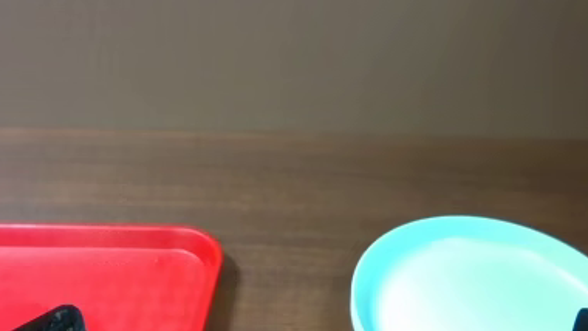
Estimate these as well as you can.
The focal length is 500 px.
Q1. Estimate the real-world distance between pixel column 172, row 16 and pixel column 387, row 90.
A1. 10 inches

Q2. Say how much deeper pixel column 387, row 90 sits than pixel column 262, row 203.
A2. 4 inches farther.

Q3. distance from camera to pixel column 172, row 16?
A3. It's about 23 inches away.

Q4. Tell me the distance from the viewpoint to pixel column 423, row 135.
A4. It's 24 inches away.

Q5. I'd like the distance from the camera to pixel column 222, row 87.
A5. Roughly 24 inches.

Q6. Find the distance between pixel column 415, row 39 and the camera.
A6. 22 inches or so.

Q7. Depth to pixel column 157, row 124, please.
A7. That's 25 inches.

